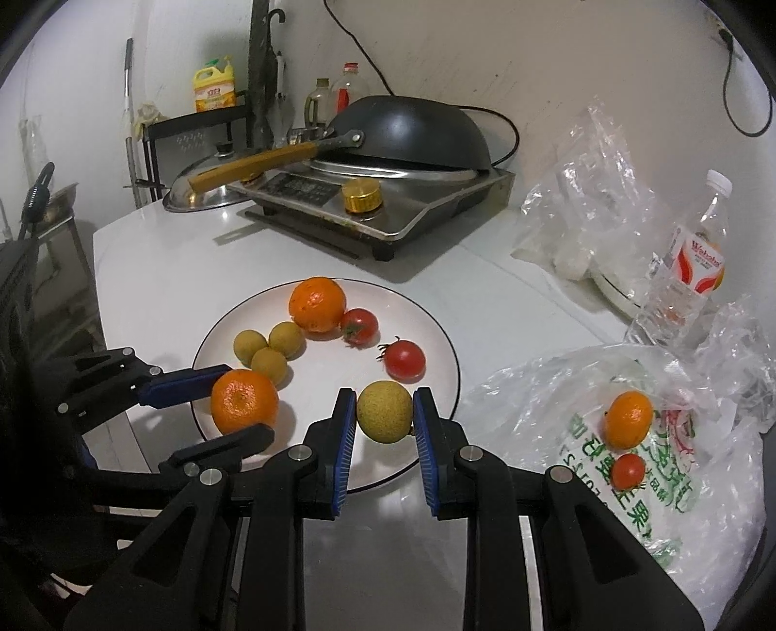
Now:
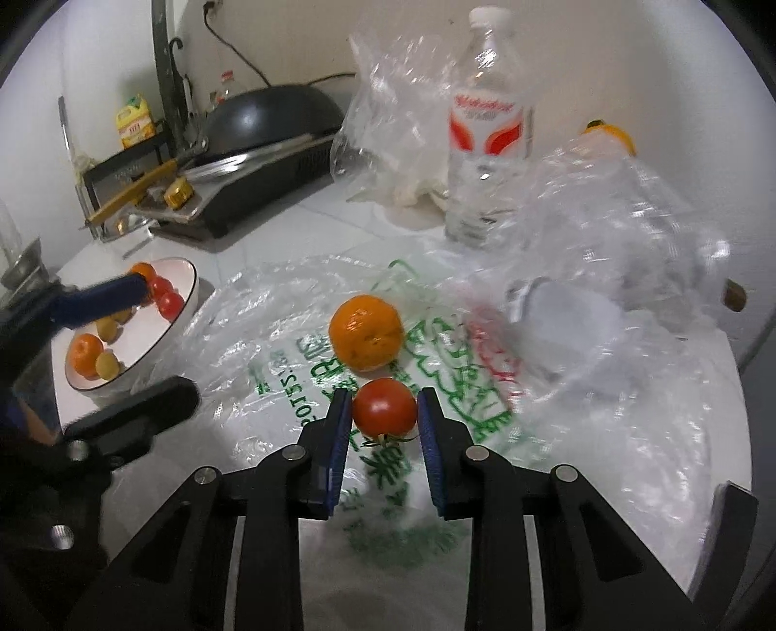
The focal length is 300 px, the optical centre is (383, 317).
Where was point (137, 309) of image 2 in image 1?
[308, 343]
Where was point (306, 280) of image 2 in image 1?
[585, 368]
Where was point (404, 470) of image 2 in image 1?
[647, 516]
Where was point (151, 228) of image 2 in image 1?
[248, 214]
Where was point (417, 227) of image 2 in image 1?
[589, 307]
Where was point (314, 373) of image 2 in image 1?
[585, 451]
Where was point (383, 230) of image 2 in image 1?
[566, 305]
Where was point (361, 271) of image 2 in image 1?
[614, 364]
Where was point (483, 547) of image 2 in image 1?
on the gripper
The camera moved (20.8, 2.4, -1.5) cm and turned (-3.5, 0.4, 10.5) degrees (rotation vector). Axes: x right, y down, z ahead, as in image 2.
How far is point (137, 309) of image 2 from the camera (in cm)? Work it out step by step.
Match in image 1: (308, 343)
Lens distortion: too large to triangulate
Depth by eye ≈ 24.3 cm
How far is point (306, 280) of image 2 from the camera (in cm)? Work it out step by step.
Match in image 1: (585, 368)
Lens distortion: too large to triangulate
Depth by eye ≈ 20.3 cm
